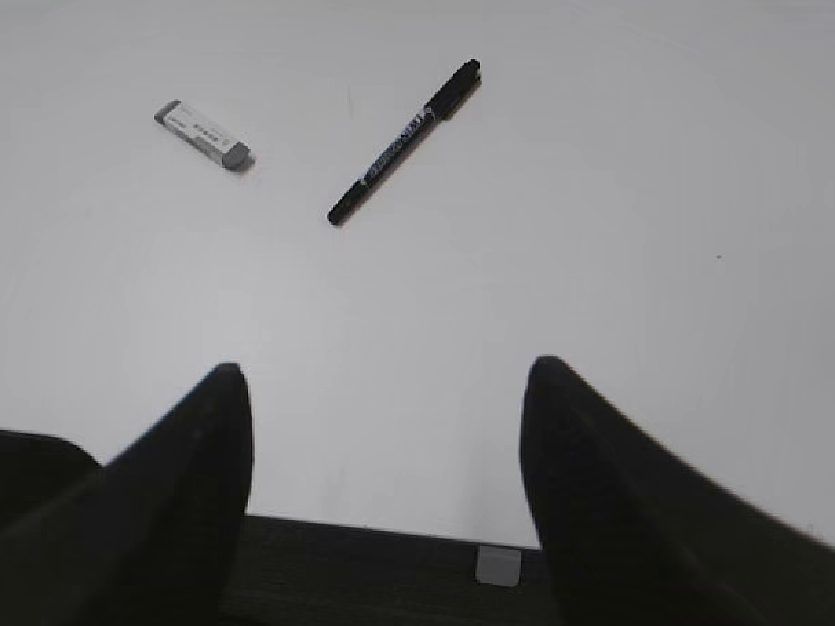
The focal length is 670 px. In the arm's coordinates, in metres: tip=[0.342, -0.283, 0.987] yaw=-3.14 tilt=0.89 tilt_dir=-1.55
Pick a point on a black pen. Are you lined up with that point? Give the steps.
Black pen: pixel (441, 105)
Spot straight below the gripper: (392, 532)
Offset right in the picture ~ 0.031 m
Offset up in the picture ~ 0.232 m
Picture right, in the arm's axes = (cos(yaw), sin(yaw)) = (cos(-3.14), sin(-3.14)) = (-1.000, -0.002)
Picture up, in the arm's axes = (-sin(yaw), cos(yaw)) = (0.002, -1.000)
Move = offset right * picture right + offset up * picture up = 0.031 * (-1.000, -0.002) + 0.232 * (0.002, -1.000) = (-0.031, -0.232) m
Goal = tip + move = (0.342, -0.283) + (-0.031, -0.232) = (0.311, -0.515) m
Distance to move = sqrt((-0.031)**2 + (-0.232)**2) = 0.234 m
Lined up (within 0.02 m)? 0.234 >= 0.02, so no
